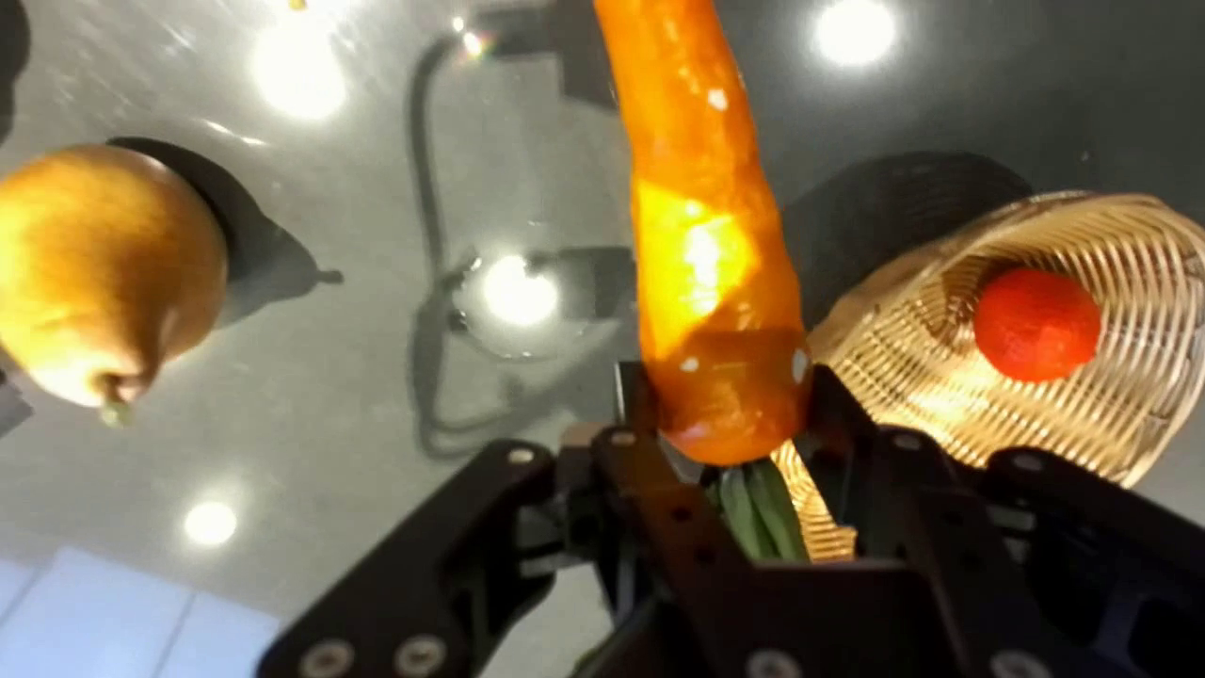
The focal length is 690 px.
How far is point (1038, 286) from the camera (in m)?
0.272
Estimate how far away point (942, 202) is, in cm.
28.4
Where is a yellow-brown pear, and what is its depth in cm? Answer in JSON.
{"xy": [104, 264], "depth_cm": 18.0}
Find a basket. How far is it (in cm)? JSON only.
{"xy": [1153, 406], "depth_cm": 28.6}
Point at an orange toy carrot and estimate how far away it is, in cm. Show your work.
Location: (701, 217)
Endpoints: (633, 237), (779, 218)
Span in pixels = sqrt((779 - 633)^2 + (237 - 218)^2) = 147 px
Physical span: about 3.2 cm
Depth = focal length * physical span / span in pixels = 690 * 3.2 / 147 = 15.0 cm
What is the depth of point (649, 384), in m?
0.156
